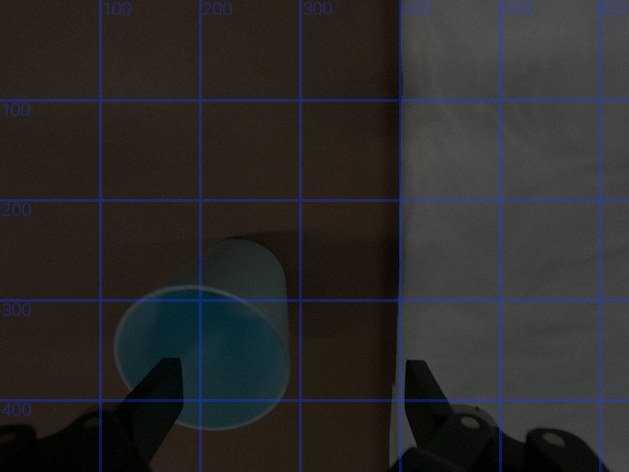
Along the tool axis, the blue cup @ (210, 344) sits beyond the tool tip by 0.055 m.
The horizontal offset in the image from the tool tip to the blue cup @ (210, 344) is 0.051 m left.
